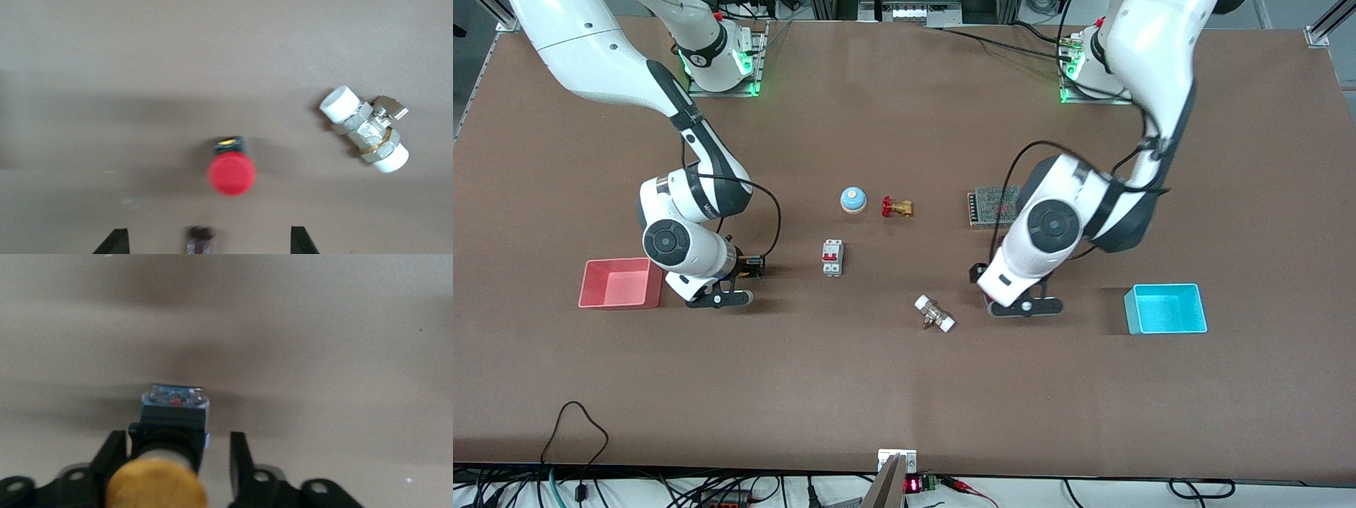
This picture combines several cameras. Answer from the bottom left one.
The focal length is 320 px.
you're the gripper. is the yellow button located at (x=156, y=495) less than 10 cm from your fingertips? Answer: Yes.
